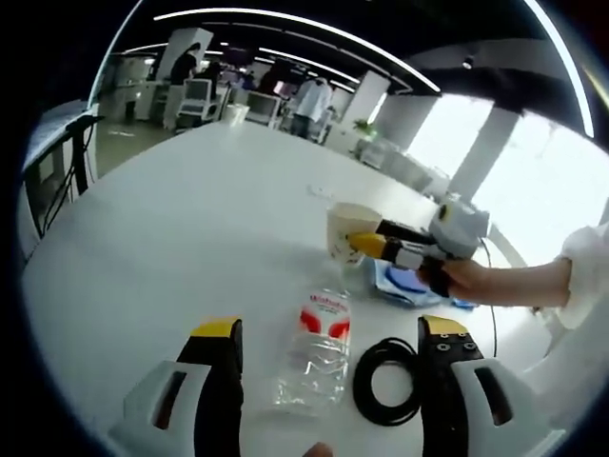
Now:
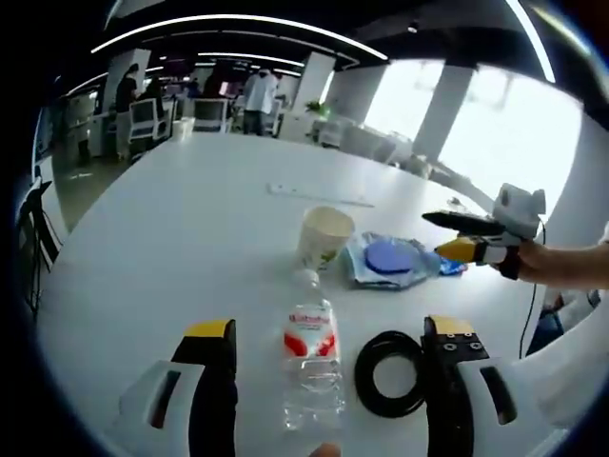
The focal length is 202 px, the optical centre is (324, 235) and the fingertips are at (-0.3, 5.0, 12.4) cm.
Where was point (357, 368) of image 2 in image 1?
[356, 373]
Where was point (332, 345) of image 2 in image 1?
[345, 332]
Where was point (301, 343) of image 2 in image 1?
[316, 321]
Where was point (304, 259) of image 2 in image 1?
[331, 252]
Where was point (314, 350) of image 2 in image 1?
[327, 330]
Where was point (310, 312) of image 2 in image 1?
[332, 297]
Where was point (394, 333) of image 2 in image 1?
[397, 341]
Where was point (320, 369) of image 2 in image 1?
[327, 354]
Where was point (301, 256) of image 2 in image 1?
[329, 250]
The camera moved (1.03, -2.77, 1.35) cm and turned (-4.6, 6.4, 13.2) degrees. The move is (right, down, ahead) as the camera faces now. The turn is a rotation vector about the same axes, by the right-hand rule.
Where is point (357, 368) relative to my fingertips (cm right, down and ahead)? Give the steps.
Match in image 1: (356, 373)
Lens distortion: too large to triangulate
Depth ≈ 18.2 cm
Right of the camera ≈ 3.6 cm
Down from the camera ≈ 14.5 cm
Offset = (right, down, depth) − fingertips = (3.6, 14.5, 18.2) − (-0.3, 5.0, 12.4) = (3.9, 9.5, 5.8) cm
Is that point where the fingertips would close? no
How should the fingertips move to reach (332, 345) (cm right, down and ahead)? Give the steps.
Match in image 1: (345, 332)
Lens distortion: too large to triangulate
Depth ≈ 15.4 cm
Right of the camera ≈ 0.7 cm
Down from the camera ≈ 9.4 cm
Offset = (right, down, depth) − fingertips = (0.7, 9.4, 15.4) − (-0.3, 5.0, 12.4) = (1.0, 4.4, 3.0) cm
Is that point where the fingertips would close? no
